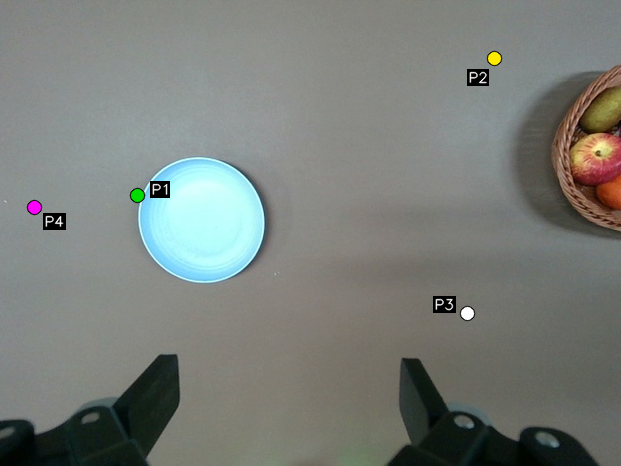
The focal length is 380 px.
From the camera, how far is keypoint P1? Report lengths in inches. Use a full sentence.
The distance between the lens and keypoint P1 is 23.9in.
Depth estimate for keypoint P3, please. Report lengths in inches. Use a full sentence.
Seen from the camera, keypoint P3 lies at a depth of 25.5in.
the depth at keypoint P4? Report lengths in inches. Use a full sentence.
The camera sees keypoint P4 at a depth of 24.0in.
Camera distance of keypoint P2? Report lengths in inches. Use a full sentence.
From the look of it, keypoint P2 is 22.7in from the camera.
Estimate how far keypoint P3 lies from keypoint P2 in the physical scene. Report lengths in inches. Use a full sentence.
In the real scene, keypoint P2 and keypoint P3 are separated by 16.3in, point to point.
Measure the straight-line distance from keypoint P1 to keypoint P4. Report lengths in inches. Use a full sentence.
Going straight from keypoint P1 to keypoint P4 covers 6.7in.
